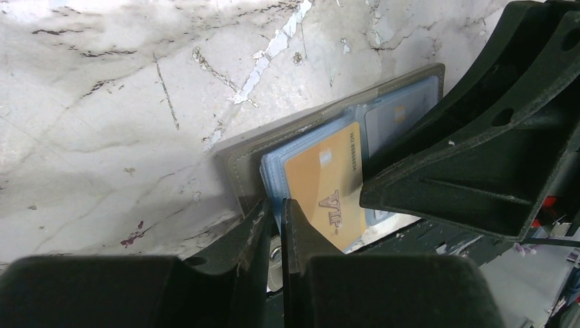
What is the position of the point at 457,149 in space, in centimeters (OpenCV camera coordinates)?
(7.7, -0.8, 13.9)

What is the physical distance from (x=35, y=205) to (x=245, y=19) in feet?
0.372

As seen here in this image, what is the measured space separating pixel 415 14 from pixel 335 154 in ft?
0.324

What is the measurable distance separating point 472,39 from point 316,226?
0.576 ft

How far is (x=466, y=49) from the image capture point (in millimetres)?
211

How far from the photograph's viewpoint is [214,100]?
0.134 m

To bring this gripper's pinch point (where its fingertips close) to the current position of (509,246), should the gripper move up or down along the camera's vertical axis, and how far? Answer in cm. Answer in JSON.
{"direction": "down", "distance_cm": 9.1}

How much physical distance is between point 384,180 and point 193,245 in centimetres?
10.8

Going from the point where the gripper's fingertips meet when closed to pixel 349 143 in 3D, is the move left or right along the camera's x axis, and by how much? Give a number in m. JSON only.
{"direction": "right", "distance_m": 0.039}

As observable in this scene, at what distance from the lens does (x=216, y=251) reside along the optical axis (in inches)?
3.19

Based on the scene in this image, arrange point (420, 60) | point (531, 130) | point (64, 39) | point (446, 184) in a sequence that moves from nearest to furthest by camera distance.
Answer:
point (64, 39) → point (531, 130) → point (446, 184) → point (420, 60)

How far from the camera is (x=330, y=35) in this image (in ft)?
0.498

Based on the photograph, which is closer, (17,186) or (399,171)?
(17,186)

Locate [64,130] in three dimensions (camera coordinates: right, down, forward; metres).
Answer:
(-0.086, -0.014, 0.110)

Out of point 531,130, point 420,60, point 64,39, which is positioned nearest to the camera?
point 64,39

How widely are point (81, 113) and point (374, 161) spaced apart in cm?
15.1

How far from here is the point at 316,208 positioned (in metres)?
0.167

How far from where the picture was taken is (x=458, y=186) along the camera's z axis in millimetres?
149

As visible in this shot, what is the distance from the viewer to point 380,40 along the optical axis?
0.169m

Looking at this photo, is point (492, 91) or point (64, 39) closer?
point (64, 39)

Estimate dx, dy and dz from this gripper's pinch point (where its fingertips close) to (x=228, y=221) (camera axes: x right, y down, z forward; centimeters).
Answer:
(-2.8, 1.1, 1.3)

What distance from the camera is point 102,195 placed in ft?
0.410

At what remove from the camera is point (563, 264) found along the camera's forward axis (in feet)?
2.077

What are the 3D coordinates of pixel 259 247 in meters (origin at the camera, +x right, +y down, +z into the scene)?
(-0.011, 0.026, 0.097)

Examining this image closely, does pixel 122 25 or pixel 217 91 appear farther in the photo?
pixel 217 91

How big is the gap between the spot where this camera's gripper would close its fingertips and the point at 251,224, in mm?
44
